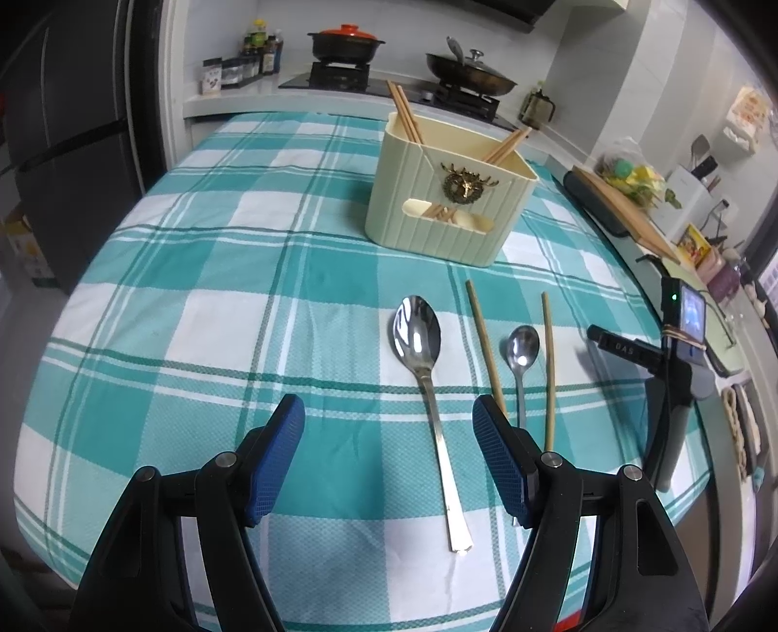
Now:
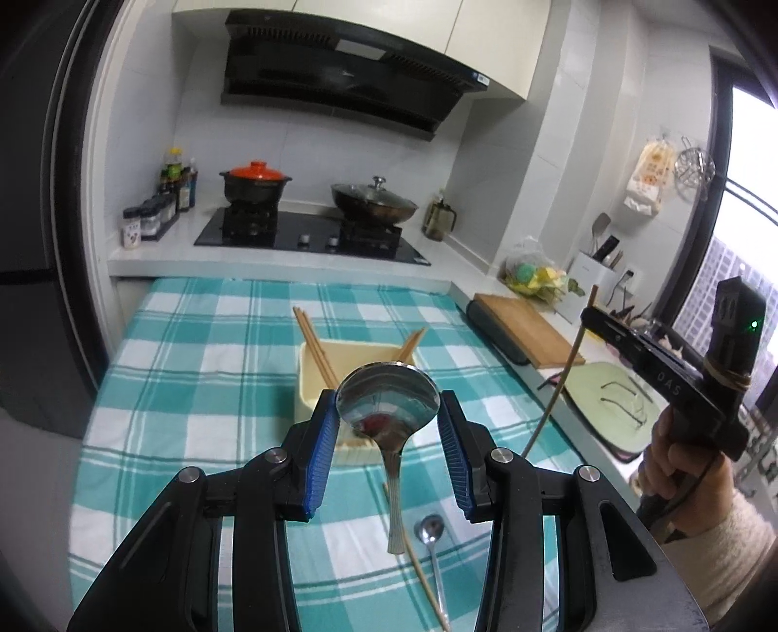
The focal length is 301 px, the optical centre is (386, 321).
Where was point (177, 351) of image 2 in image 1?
[247, 154]
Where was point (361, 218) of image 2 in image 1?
[458, 83]
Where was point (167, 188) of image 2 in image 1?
[251, 53]
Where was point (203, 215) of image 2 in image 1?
[288, 76]
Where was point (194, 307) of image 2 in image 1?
[273, 129]
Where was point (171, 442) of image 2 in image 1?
[217, 215]
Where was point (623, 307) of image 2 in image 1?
[716, 235]
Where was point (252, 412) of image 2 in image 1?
[321, 193]
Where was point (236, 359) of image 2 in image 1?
[312, 160]
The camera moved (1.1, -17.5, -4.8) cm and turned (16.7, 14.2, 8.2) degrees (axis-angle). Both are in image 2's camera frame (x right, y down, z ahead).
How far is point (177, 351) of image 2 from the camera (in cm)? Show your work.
In image 1: (247, 154)
Lens distortion: too large to triangulate
Depth ≈ 44.7 cm
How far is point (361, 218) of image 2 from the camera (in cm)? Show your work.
In image 1: (458, 83)
Lens distortion: too large to triangulate
Depth ≈ 94.6 cm
